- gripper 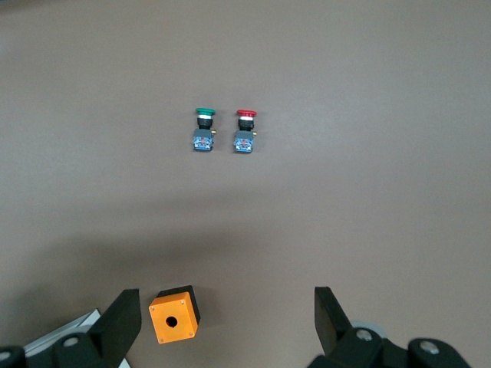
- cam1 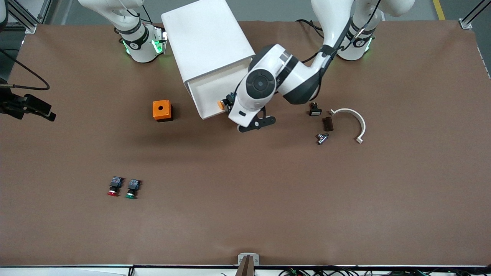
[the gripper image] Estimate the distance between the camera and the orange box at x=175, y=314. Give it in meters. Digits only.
0.560
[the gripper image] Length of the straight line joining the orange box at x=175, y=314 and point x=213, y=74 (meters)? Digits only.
0.464
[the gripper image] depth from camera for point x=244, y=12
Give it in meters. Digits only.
0.552
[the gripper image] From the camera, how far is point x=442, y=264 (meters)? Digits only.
0.590
